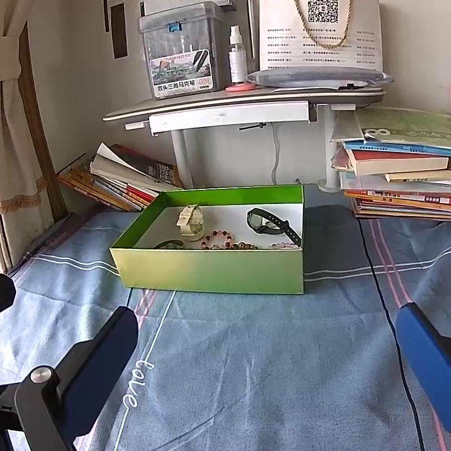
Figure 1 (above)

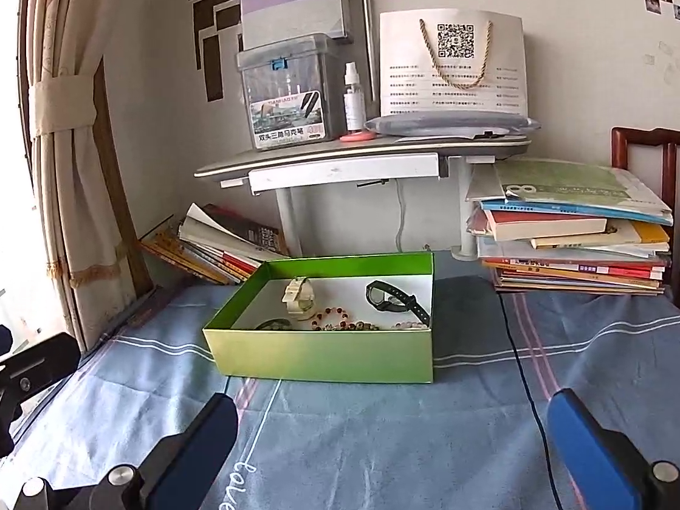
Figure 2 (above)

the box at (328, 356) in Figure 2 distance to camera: 406 mm
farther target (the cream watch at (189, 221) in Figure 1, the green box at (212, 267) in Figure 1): The cream watch
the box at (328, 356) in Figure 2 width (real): 295 mm
